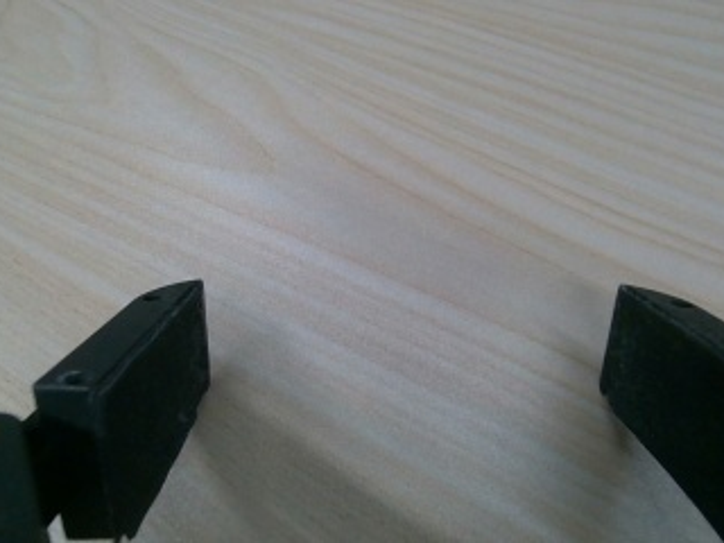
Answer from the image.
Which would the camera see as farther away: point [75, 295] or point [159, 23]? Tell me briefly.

Point [159, 23], it's more distant.

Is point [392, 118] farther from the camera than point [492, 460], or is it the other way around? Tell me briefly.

Point [392, 118] is further away.

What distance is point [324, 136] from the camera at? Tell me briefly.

It's about 134 millimetres away.

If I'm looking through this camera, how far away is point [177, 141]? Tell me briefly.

Approximately 133 millimetres.

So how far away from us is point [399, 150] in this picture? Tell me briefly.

132 millimetres, roughly.

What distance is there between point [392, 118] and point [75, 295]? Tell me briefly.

Best guess: 92 millimetres.

